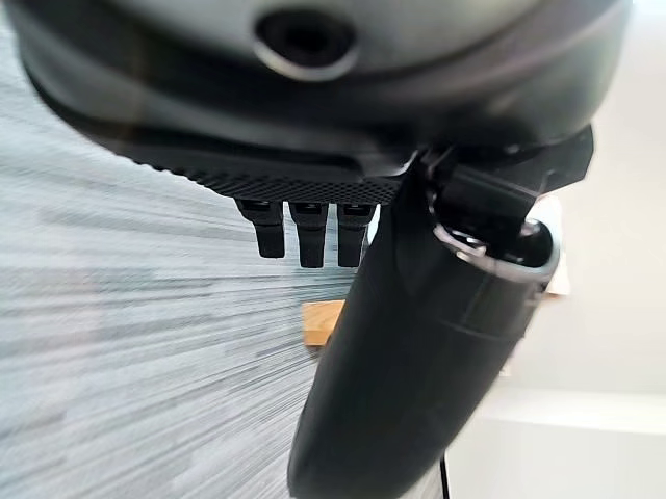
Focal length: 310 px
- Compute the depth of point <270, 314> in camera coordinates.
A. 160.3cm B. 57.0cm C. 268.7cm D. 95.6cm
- D
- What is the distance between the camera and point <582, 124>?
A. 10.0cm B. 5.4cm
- B
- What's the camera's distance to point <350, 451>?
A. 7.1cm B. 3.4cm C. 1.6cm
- A
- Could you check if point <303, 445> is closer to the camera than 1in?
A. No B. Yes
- A
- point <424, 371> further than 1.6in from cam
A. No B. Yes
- B
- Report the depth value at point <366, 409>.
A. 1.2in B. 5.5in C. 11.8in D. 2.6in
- D
